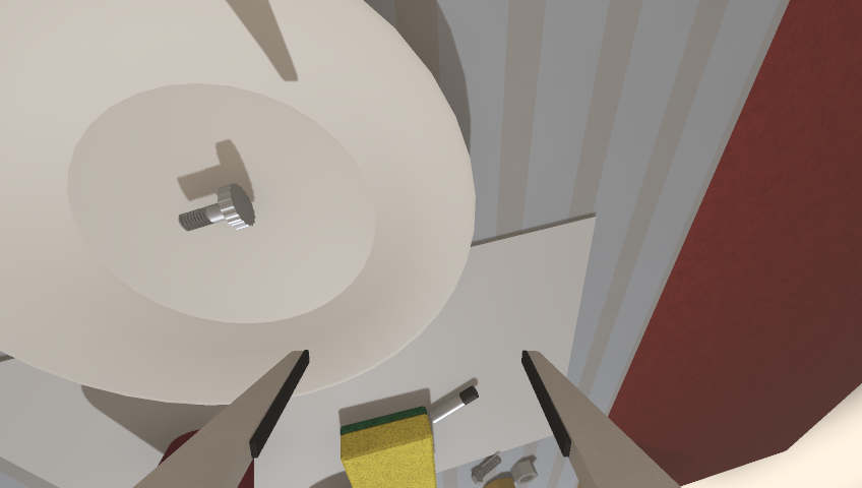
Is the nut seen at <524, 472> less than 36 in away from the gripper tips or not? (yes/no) Yes
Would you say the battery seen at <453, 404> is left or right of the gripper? Right
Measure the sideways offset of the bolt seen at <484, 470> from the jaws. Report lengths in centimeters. Right 6.6 cm
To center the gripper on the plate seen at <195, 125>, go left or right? Left
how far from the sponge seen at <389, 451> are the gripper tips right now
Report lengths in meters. 0.192 m
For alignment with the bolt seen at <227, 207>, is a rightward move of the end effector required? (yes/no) No
